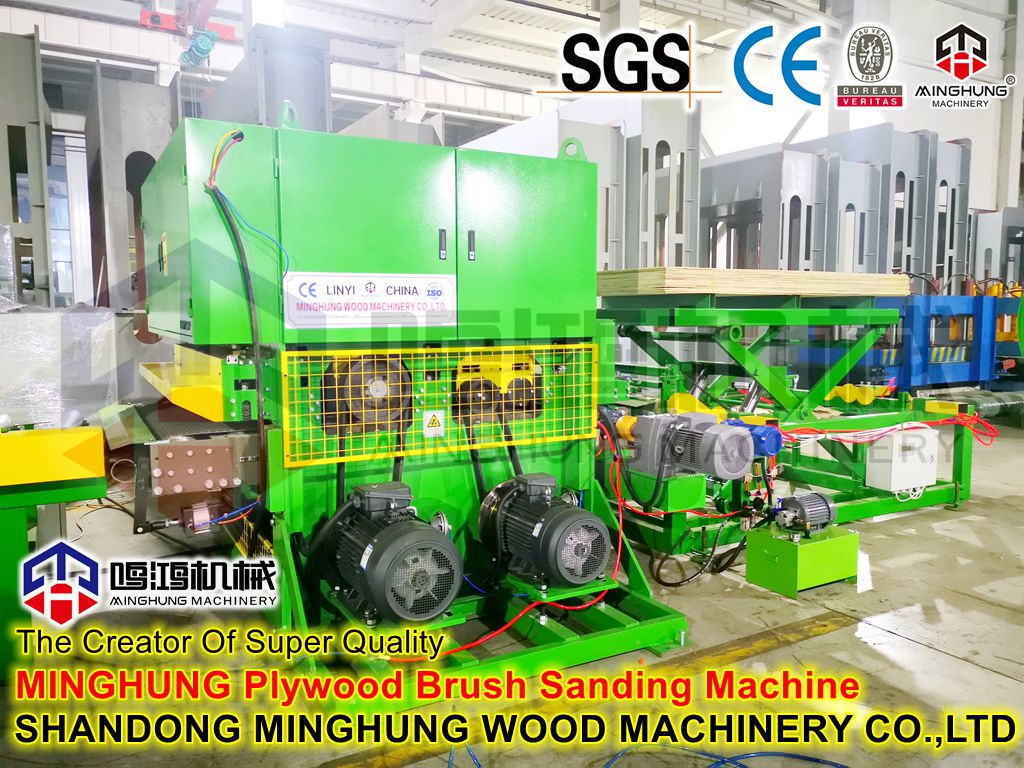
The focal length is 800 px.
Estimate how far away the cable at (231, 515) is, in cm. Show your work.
Edges: (200, 525), (259, 505)
Physical size ~ 27.3 cm
Apparent size = sqrt((259 - 200)**2 + (525 - 505)**2) = 62 px
Depth = focal length * physical size / apparent size = 800 * 27.3 / 62 = 352.3 cm
